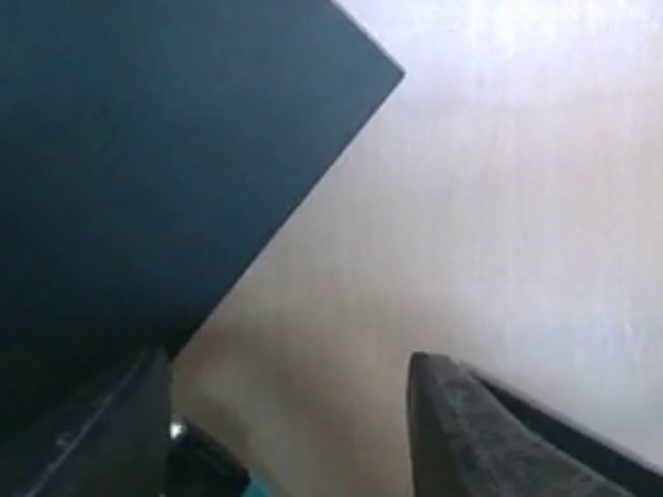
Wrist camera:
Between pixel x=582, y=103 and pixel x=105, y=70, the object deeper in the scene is pixel x=582, y=103.
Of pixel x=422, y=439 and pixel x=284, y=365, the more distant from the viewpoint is pixel x=284, y=365.
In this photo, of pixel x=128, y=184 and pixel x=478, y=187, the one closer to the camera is pixel x=128, y=184.
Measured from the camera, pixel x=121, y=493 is 0.124 m away.
